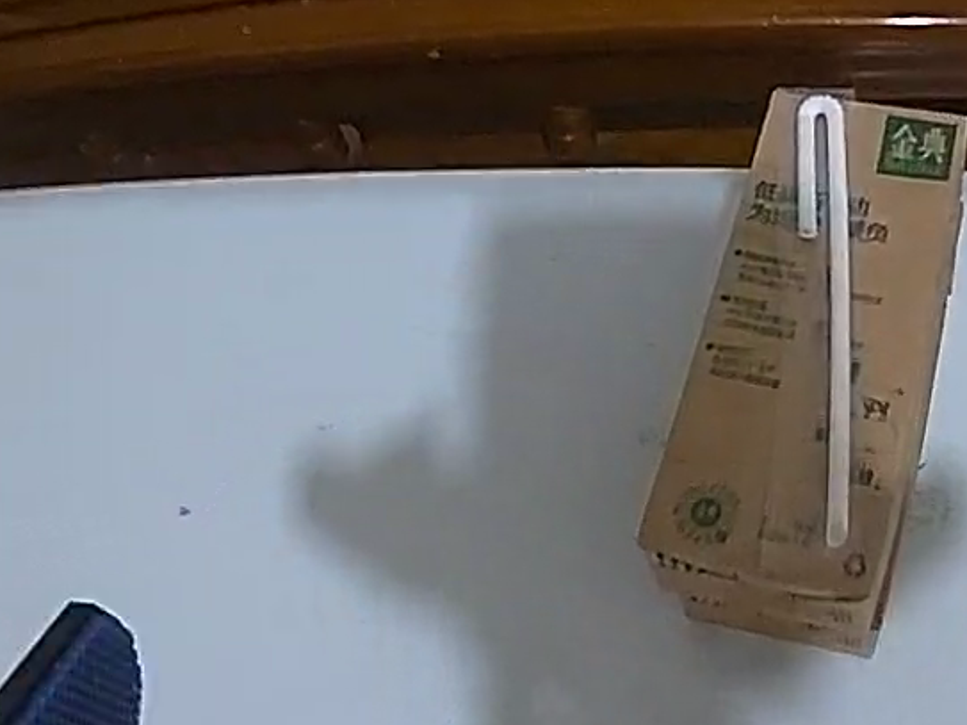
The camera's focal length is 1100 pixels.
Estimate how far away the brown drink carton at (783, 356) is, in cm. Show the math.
True span ≈ 5.6 cm
Edge pixels: (699, 336), (934, 392)
Apparent span = √((934 − 699)² + (392 − 336)²) = 242 px
Depth = focal length × true span / apparent span = 1100 × 5.6 / 242 = 25.5 cm
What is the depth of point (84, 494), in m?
0.36
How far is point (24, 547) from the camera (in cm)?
35.0
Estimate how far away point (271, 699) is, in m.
0.31
